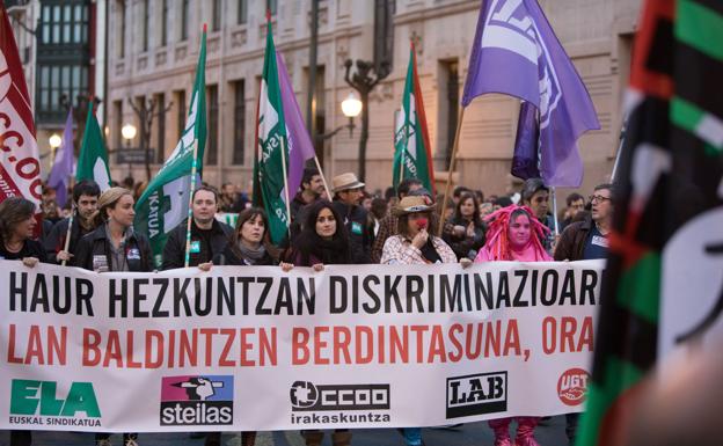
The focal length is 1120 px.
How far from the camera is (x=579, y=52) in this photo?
2069cm

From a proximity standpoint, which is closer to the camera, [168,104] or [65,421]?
[65,421]

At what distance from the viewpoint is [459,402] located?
6613 millimetres

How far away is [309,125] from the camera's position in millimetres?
24391

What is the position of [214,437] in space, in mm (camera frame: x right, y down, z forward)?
(-898, 1313, 6883)

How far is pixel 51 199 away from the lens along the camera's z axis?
15477mm

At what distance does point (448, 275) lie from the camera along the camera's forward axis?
6.68 metres

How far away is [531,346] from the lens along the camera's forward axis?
6809mm

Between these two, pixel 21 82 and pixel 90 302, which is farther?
pixel 21 82

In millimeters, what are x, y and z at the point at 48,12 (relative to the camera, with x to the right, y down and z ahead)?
(-19733, -13277, 70750)

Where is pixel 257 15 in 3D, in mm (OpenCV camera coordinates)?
(-3400, -6800, 36844)

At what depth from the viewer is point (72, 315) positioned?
6.46 m

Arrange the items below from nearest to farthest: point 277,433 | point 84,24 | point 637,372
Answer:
point 637,372, point 277,433, point 84,24

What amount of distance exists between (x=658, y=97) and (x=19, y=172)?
6.78 metres

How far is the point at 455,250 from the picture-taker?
33.3 ft

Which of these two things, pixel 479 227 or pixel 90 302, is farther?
pixel 479 227

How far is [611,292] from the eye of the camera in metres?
2.45

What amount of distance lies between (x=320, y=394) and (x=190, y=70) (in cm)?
3688

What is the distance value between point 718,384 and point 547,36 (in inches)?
247

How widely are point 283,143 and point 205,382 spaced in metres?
3.39

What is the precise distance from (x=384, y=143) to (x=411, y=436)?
21.4 meters

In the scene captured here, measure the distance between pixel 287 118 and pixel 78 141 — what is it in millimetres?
36835

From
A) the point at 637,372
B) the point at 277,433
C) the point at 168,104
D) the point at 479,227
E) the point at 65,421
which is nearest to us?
the point at 637,372
